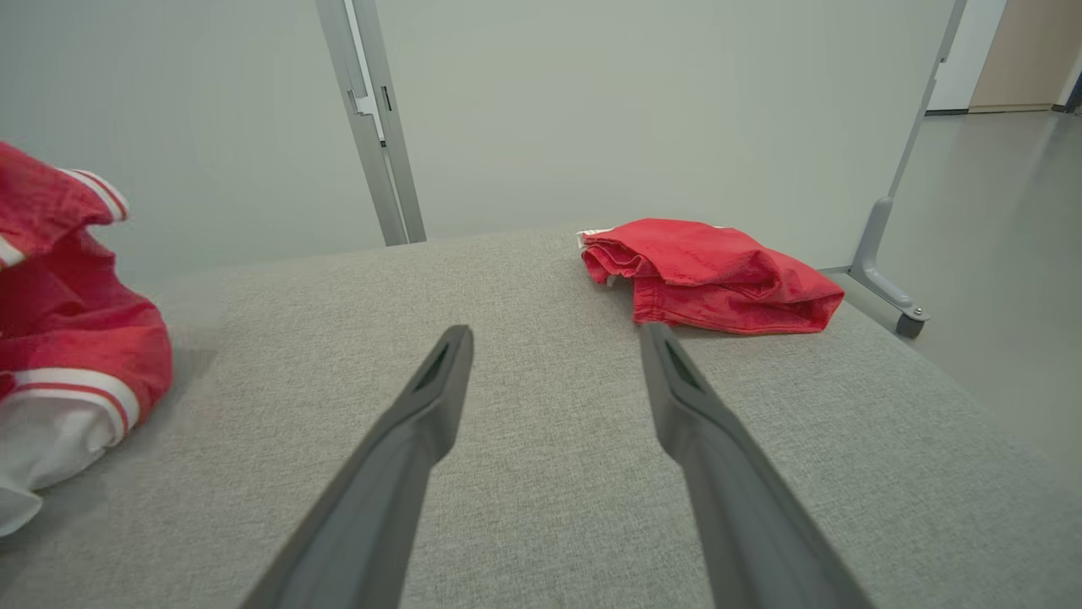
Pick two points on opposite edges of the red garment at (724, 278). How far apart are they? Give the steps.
Real span: about 18.5 cm
Opposite edges: (586, 264), (842, 290)
Apparent span = sqrt((842 - 586)^2 + (290 - 264)^2) = 257 px
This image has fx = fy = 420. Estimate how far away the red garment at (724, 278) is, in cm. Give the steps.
Distance = focal length * real span / apparent span = 420 * 18.5 / 257 = 30.2 cm
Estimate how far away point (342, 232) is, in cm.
74.2
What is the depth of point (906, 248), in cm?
134.6
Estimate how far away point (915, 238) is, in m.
1.399
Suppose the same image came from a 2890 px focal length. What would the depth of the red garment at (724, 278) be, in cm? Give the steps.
Distance = focal length * real span / apparent span = 2890 * 18.5 / 257 = 208.0 cm
